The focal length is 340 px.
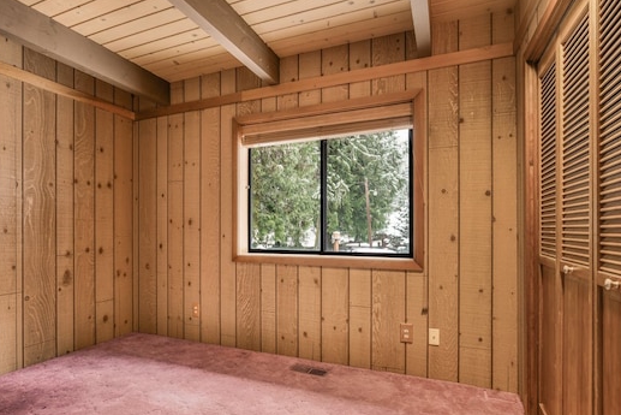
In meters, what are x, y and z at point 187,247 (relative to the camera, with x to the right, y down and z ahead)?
(-1.11, 0.36, 3.04)

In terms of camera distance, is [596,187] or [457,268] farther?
[457,268]

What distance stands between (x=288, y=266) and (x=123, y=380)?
1.36 meters

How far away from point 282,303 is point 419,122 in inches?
65.4

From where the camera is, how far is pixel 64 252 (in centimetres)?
264

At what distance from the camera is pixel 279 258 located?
272 cm

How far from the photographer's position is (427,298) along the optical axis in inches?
90.6

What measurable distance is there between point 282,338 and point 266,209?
1071 millimetres

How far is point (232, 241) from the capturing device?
287 cm

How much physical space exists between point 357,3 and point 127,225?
2.69m

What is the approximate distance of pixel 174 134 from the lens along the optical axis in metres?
3.14

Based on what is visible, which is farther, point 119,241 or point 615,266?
point 119,241

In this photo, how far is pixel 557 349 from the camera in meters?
1.50

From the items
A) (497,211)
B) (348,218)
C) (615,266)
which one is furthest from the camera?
(348,218)

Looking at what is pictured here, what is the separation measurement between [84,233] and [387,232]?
249 centimetres

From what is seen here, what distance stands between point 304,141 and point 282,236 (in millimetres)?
802

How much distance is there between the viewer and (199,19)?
1943 millimetres

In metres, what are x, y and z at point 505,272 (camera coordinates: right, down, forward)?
(1.19, 0.40, 2.16)

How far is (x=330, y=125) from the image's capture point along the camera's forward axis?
2630mm

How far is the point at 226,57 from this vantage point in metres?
2.80

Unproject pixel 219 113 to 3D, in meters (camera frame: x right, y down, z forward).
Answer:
(-0.80, -0.81, 2.99)

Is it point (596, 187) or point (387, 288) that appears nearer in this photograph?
point (596, 187)

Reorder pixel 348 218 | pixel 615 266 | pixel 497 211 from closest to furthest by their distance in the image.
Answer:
1. pixel 615 266
2. pixel 497 211
3. pixel 348 218
